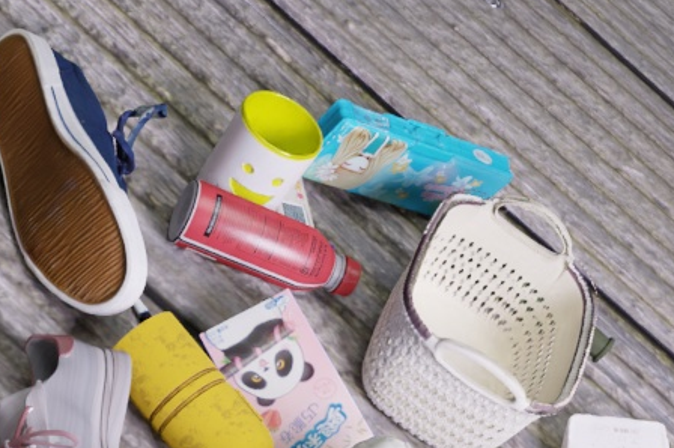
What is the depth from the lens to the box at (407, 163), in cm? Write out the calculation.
Edge pixels: (317, 121), (511, 181)
Real size across the line of sight ≈ 20.3 cm
Size in the image = sqrt((511 - 317)^2 + (181 - 121)^2) = 203 px
Focal length ≈ 1380 px
Depth = focal length * real size / size in the image = 1380 * 20.3 / 203 = 138.0 cm
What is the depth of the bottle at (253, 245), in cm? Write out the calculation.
Edge pixels: (176, 206), (359, 281)
Real size across the line of sight ≈ 17.9 cm
Size in the image = sqrt((359 - 176)^2 + (281 - 206)^2) = 198 px
Depth = focal length * real size / size in the image = 1380 * 17.9 / 198 = 124.8 cm
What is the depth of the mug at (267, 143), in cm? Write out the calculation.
Edge pixels: (289, 98), (241, 198)
Real size across the line of sight ≈ 10.3 cm
Size in the image = sqrt((289 - 241)^2 + (198 - 98)^2) = 111 px
Depth = focal length * real size / size in the image = 1380 * 10.3 / 111 = 128.1 cm
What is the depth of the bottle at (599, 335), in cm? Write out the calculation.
Edge pixels: (462, 240), (607, 355)
Real size across the line of sight ≈ 18.8 cm
Size in the image = sqrt((607 - 462)^2 + (355 - 240)^2) = 185 px
Depth = focal length * real size / size in the image = 1380 * 18.8 / 185 = 140.2 cm
